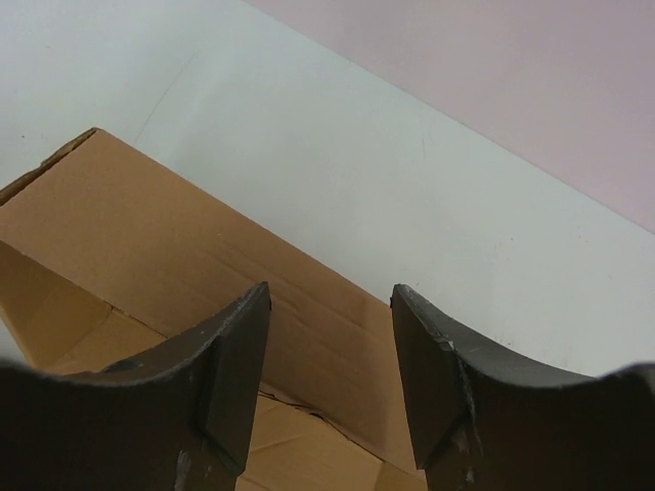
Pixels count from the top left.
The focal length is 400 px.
If you measured straight from the spot at pixel (238,246) to the spot at pixel (439,123) with a ruler, what would you get (centimeters)? Round it.
Answer:
38 centimetres.
From the viewpoint of this shot, is the spot at pixel (415,31) under 60 centimetres away? Write 1 for yes and 0 for no.
Answer:
1
What's the straight distance from the spot at pixel (415,31) over to the spot at pixel (531,152) (centimeters)? Round it.
Answer:
21 centimetres.
So how far away from us is the spot at pixel (439,123) in this picture (centimeters)? Round it.
Answer:
47 centimetres.
